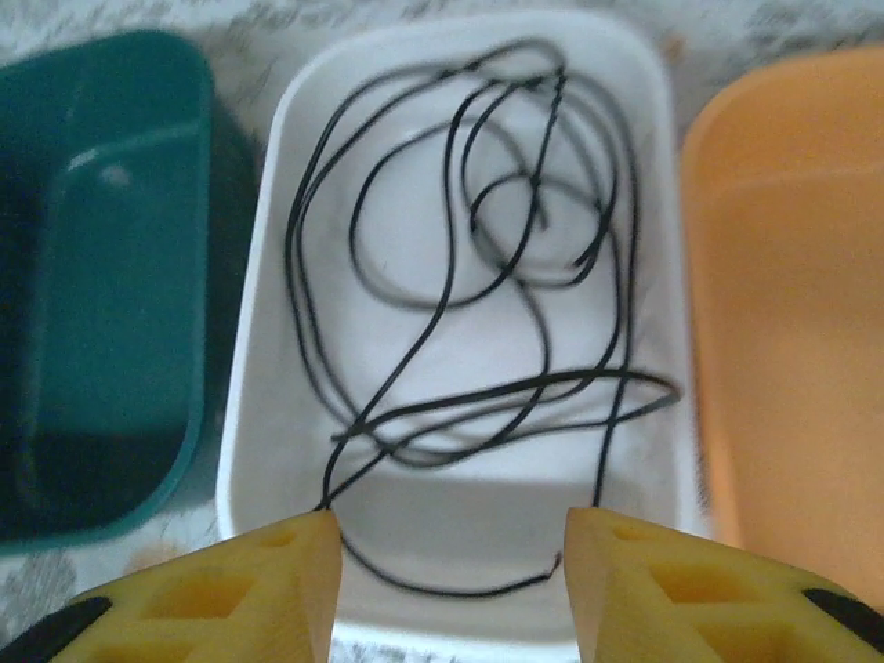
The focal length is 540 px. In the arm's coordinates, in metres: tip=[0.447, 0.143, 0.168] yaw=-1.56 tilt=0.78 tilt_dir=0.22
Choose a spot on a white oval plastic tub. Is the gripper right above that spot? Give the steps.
White oval plastic tub: pixel (479, 524)
Spot straight below the gripper: (520, 519)
Offset right in the picture ≈ -0.017 m
Offset up in the picture ≈ -0.002 m
Picture right, in the arm's axes = (cos(yaw), sin(yaw)) = (cos(-1.56), sin(-1.56)) = (0.011, -1.000)
Picture up, in the arm's axes = (-sin(yaw), cos(yaw)) = (1.000, 0.011)
Move = offset right · picture right + offset up · picture up = -0.017 · (0.011, -1.000) + (-0.002) · (1.000, 0.011) = (-0.002, 0.017) m
Target = tip + move = (0.447, 0.143) + (-0.002, 0.017) = (0.445, 0.160) m
Length of the move = √((-0.002)² + 0.017²) = 0.017 m
Lined up (within 0.02 m)? 0.017 < 0.02, so yes
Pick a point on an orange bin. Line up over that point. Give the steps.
Orange bin: pixel (783, 155)
Spot straight below the gripper: (520, 519)
Offset right in the picture ≈ 0.125 m
Offset up in the picture ≈ 0.146 m
Picture right, in the arm's axes = (cos(yaw), sin(yaw)) = (cos(-1.56), sin(-1.56)) = (0.011, -1.000)
Picture up, in the arm's axes = (-sin(yaw), cos(yaw)) = (1.000, 0.011)
Move = offset right · picture right + offset up · picture up = 0.125 · (0.011, -1.000) + 0.146 · (1.000, 0.011) = (0.147, -0.123) m
Target = tip + move = (0.447, 0.143) + (0.147, -0.123) = (0.594, 0.020) m
Length of the move = √(0.147² + (-0.123)²) = 0.192 m
Lined up before moving (within 0.02 m)? 0.192 ≥ 0.02, so no
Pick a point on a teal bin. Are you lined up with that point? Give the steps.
Teal bin: pixel (127, 166)
Spot straight below the gripper: (520, 519)
Offset right in the picture ≈ -0.223 m
Offset up in the picture ≈ 0.205 m
Picture right, in the arm's axes = (cos(yaw), sin(yaw)) = (cos(-1.56), sin(-1.56)) = (0.011, -1.000)
Picture up, in the arm's axes = (-sin(yaw), cos(yaw)) = (1.000, 0.011)
Move = offset right · picture right + offset up · picture up = -0.223 · (0.011, -1.000) + 0.205 · (1.000, 0.011) = (0.203, 0.225) m
Target = tip + move = (0.447, 0.143) + (0.203, 0.225) = (0.650, 0.368) m
Length of the move = √(0.203² + 0.225²) = 0.303 m
Lined up (within 0.02 m)? 0.303 ≥ 0.02, so no
